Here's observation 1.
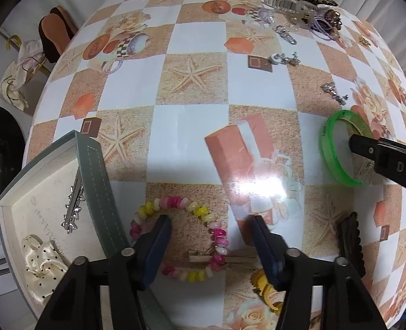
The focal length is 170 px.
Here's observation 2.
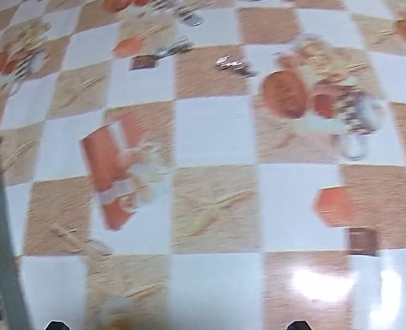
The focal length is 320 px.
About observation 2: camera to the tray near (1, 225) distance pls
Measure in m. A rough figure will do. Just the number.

0.23

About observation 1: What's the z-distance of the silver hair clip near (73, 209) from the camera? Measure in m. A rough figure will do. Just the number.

0.12

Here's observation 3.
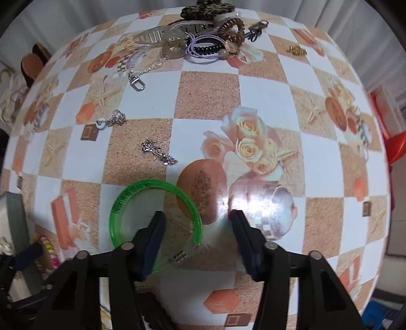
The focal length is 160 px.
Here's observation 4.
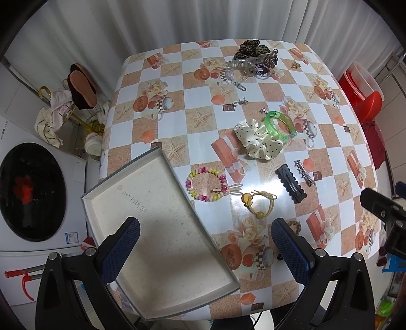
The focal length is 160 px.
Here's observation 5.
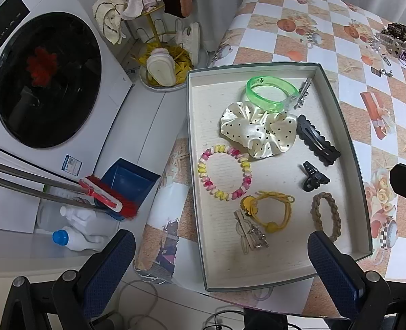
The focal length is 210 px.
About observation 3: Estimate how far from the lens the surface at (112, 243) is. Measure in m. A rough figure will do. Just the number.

0.12

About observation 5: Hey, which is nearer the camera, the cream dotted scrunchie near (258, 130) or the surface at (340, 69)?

cream dotted scrunchie near (258, 130)

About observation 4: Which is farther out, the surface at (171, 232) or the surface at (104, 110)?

surface at (104, 110)

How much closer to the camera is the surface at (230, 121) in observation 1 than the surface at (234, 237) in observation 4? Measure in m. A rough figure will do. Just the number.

0.10

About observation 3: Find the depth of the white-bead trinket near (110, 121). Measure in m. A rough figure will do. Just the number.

0.14

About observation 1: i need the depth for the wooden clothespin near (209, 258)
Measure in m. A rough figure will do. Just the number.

0.11

